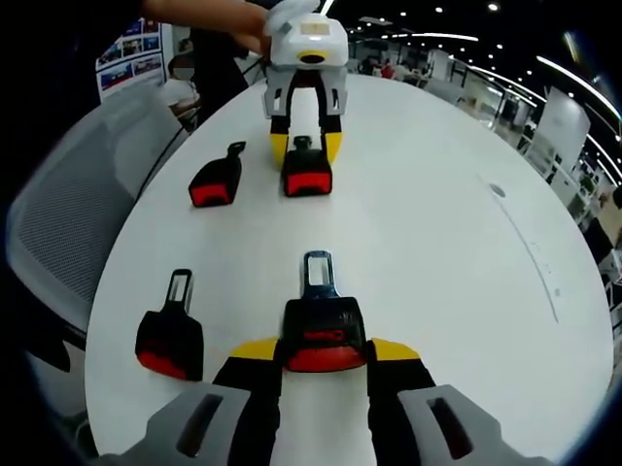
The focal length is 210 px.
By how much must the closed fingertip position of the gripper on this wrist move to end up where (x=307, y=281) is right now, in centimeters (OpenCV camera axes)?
(-1.1, -3.3, 2.0)

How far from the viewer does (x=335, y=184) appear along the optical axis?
0.24 m

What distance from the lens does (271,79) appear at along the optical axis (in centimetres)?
17.6

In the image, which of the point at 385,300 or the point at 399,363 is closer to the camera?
the point at 399,363

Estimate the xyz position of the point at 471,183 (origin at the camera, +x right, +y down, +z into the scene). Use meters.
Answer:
(0.259, -0.097, 0.267)

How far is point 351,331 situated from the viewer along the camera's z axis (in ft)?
0.35

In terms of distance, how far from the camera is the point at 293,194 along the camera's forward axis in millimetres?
213

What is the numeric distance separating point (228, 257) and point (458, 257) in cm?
22.3

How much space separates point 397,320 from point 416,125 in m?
0.47

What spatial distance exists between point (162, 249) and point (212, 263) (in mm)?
70

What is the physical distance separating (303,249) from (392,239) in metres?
0.08

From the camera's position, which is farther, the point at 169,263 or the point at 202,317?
the point at 169,263

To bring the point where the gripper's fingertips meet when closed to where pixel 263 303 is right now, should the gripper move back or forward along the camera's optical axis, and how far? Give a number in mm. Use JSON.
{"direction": "forward", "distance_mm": 22}

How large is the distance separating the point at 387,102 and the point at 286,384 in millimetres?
749

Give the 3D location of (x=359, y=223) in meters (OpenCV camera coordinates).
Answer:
(0.040, -0.017, 0.199)

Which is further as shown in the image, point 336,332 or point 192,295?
point 192,295

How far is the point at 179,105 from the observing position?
1.17 metres

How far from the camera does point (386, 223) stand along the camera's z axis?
20.0 cm

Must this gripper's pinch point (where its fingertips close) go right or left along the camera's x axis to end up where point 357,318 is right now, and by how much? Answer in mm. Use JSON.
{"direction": "right", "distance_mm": 19}

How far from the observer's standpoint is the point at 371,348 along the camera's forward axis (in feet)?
0.31

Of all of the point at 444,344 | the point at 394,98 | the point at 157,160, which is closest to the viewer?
the point at 444,344

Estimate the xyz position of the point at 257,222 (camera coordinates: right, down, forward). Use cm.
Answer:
(-6.0, -1.8, 19.6)

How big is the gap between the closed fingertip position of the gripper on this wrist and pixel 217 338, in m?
0.08

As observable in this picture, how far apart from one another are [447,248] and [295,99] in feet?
1.85

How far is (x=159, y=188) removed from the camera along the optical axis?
23.7 cm

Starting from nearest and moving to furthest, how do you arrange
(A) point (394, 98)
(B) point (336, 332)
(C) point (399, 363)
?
(C) point (399, 363)
(B) point (336, 332)
(A) point (394, 98)

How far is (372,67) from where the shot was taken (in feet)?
12.90
